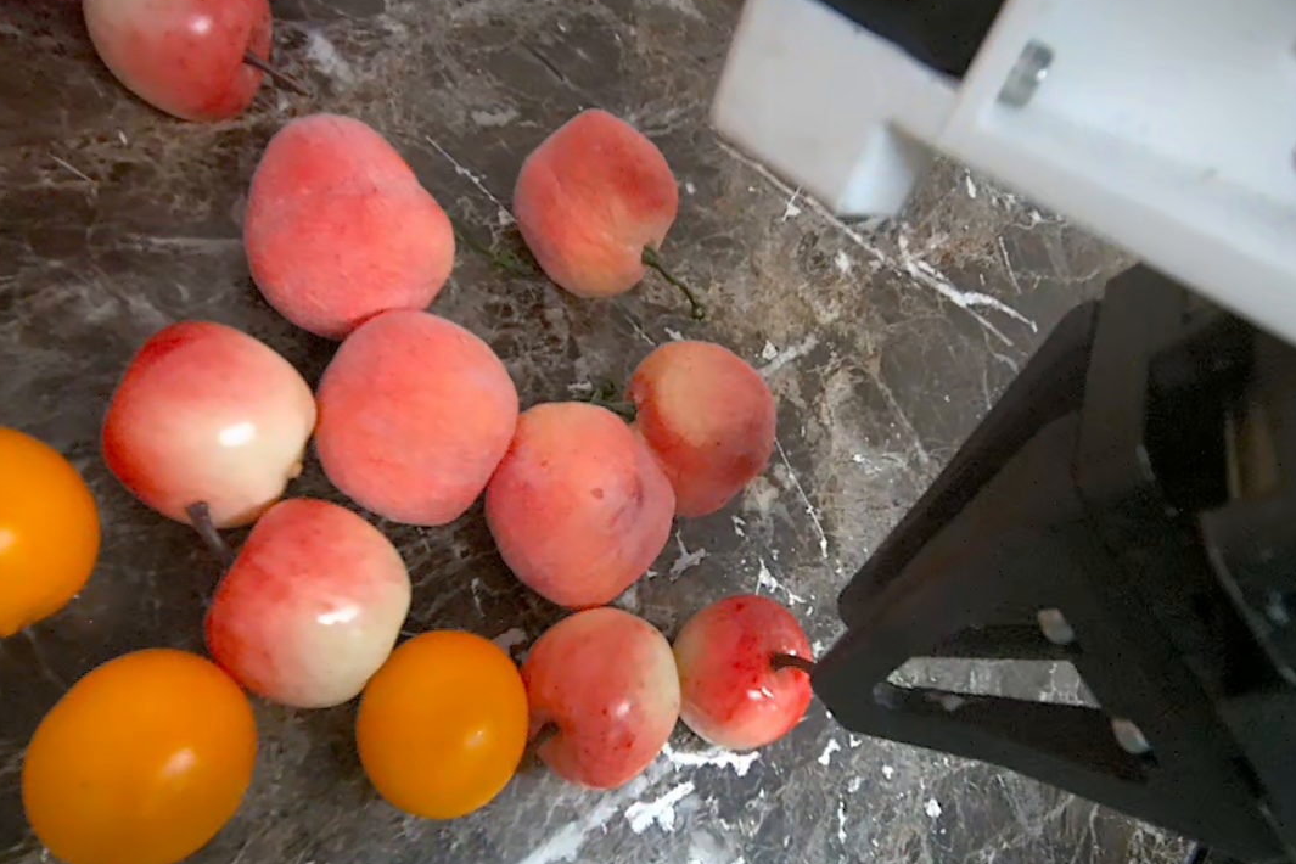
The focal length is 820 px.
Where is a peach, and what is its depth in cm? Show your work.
Location: (414, 433)
Edges: (327, 367), (496, 466)
Size in the image = √((496 - 327)² + (466 - 367)²) = 196 px
Actual size ≈ 3.7 cm
Depth = focal length × actual size / size in the image = 820 × 3.7 / 196 = 15.5 cm
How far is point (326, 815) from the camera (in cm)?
16.2
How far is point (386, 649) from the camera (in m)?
0.15
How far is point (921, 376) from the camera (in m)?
0.31
